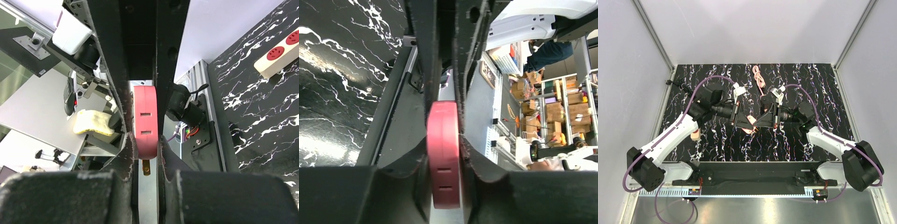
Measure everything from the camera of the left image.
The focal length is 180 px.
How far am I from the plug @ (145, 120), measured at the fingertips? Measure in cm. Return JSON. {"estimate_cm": 2.8}
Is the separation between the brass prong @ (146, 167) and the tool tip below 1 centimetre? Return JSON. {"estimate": false}
